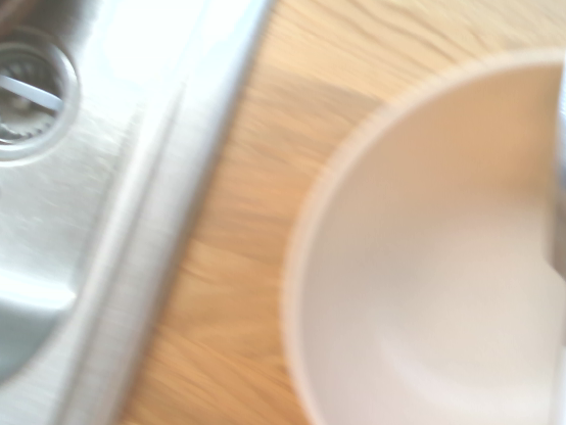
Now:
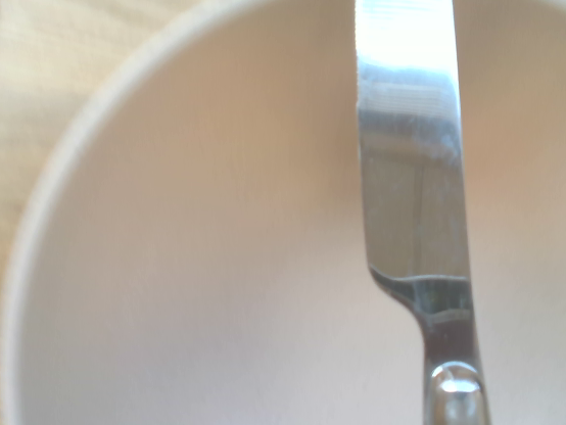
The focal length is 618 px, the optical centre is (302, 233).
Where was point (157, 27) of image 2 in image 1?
[383, 43]
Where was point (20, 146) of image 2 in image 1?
[270, 108]
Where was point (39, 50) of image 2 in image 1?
[297, 43]
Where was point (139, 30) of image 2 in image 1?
[370, 43]
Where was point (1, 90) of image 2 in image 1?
[265, 66]
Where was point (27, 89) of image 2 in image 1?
[283, 69]
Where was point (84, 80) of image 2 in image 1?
[323, 70]
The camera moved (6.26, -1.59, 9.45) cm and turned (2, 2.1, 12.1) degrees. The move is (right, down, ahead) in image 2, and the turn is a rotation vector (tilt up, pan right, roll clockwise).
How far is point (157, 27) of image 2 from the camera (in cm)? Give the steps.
Same point in image 1: (383, 43)
Lens distortion: small
With the camera's turn undone = (383, 43) rotated by (-2, -2.1, -12.1) degrees = (321, 57)
Disparity in x = 321 − 157 = 164 px
Pixels from centre = 321 − 302 = 19 px
Depth = (focal length × move right − pixels from centre × move ahead) ÷ disparity = (618 × 6.26 − 19 × 9.45) ÷ 164 = (3868.68 − 179.55) ÷ 164 = 3689.13 ÷ 164 = 22.5 cm
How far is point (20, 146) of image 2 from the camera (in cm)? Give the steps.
Same point in image 1: (270, 108)
Lens distortion: small
With the camera's turn undone = (270, 108) rotated by (-2, -2.1, -12.1) degrees = (224, 142)
Disparity in x = 224 − 20 = 204 px
Pixels from centre = 224 − 302 = -78 px
Depth = (focal length × move right − pixels from centre × move ahead) ÷ disparity = (618 × 6.26 − (-78) × 9.45) ÷ 204 = (3868.68 − (-737.1)) ÷ 204 = 4605.78 ÷ 204 = 22.6 cm
